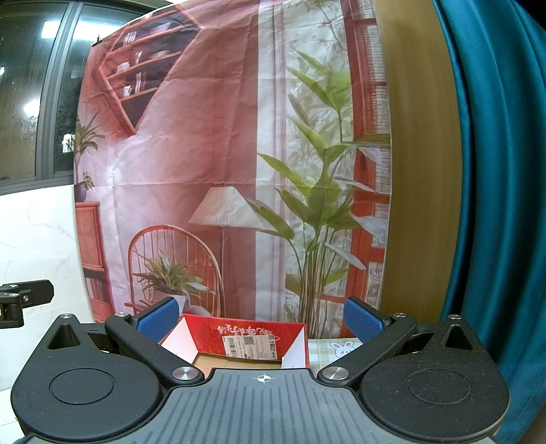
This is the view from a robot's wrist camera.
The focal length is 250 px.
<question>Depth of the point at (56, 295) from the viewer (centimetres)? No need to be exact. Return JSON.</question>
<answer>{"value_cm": 98}</answer>
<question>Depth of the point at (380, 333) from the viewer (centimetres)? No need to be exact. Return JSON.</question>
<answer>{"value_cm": 7}</answer>
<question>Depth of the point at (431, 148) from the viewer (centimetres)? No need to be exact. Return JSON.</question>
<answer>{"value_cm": 60}</answer>
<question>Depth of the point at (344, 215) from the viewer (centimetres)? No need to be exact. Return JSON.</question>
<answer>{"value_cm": 70}</answer>
